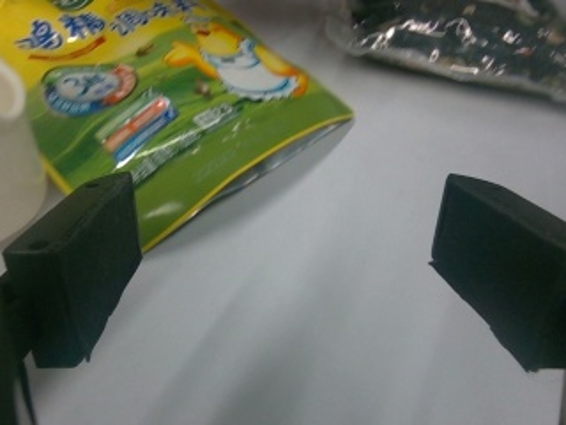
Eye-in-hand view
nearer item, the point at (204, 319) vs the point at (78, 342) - the point at (78, 342)
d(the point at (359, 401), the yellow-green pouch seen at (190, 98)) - 13.3 cm
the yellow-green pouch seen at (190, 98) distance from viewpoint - 16.2 cm
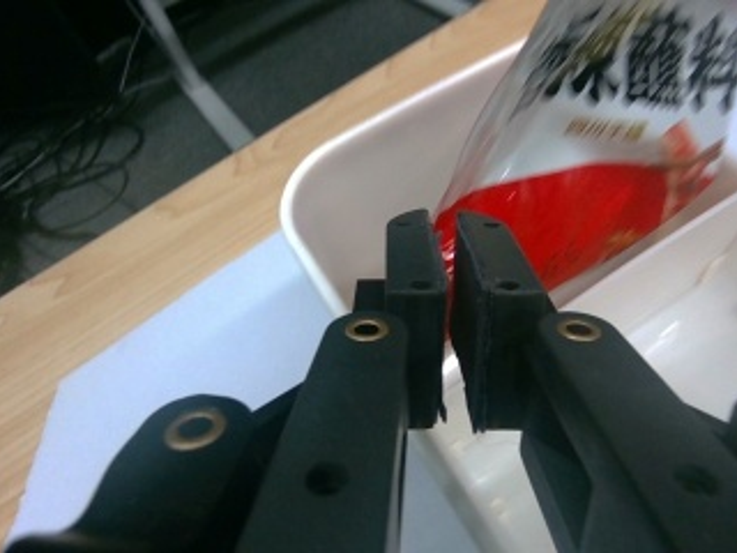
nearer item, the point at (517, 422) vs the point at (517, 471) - the point at (517, 422)
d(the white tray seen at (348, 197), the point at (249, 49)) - 159.1 cm
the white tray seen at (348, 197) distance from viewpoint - 14.5 cm
